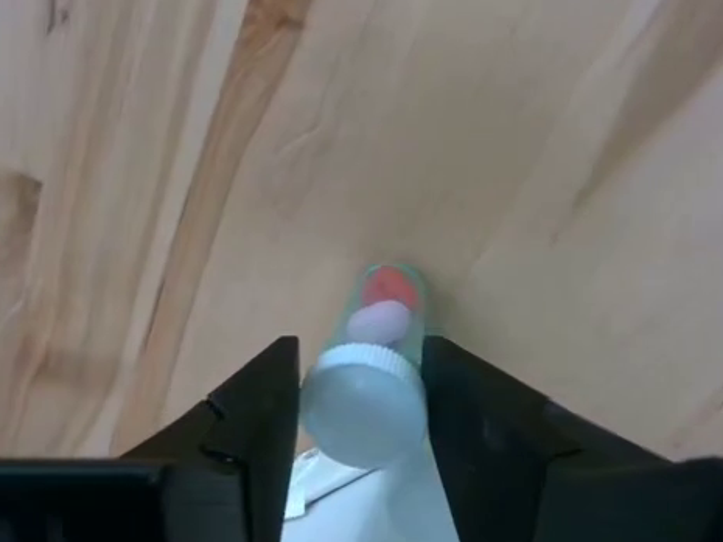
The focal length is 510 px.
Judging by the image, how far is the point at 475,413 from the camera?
80mm

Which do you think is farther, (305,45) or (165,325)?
(165,325)

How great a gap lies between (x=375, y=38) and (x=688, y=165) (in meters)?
0.10

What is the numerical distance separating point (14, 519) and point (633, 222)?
17.2cm

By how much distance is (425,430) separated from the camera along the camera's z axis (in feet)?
0.32

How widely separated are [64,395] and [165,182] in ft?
0.32

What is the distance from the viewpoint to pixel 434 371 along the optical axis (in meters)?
0.10

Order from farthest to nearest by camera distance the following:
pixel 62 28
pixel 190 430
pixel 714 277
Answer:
pixel 714 277, pixel 62 28, pixel 190 430

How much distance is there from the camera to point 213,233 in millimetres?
164

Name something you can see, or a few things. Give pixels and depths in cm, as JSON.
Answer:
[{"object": "small medicine bottle", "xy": [384, 303], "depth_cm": 12.5}]

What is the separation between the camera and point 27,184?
15.8 centimetres

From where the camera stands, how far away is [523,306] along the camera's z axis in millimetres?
173

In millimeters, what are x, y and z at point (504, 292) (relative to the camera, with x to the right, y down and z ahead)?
(47, 7, 171)

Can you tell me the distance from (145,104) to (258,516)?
13.0cm

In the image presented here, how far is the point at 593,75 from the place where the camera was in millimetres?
147

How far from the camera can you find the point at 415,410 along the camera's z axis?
95 millimetres

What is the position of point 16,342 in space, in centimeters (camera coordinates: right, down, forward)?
(-13.1, 2.7, 18.0)
